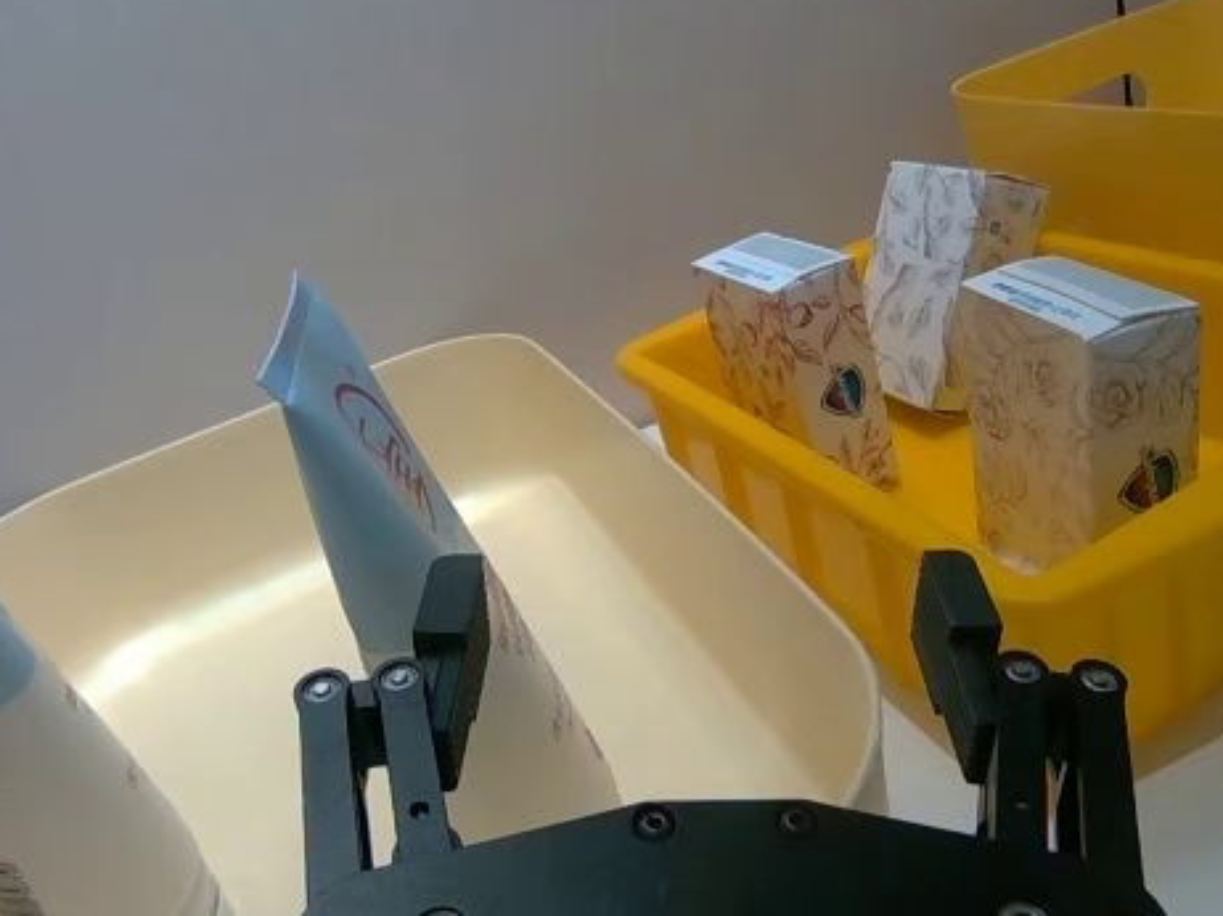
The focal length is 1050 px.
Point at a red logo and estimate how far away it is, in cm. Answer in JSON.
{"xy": [385, 440], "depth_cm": 21.5}
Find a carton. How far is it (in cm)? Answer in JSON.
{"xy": [1078, 353], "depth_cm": 27.3}
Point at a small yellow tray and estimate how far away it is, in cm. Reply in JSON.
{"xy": [168, 573], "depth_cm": 45.0}
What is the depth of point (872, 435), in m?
0.40
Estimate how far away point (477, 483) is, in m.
0.48
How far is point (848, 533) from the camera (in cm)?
30.5
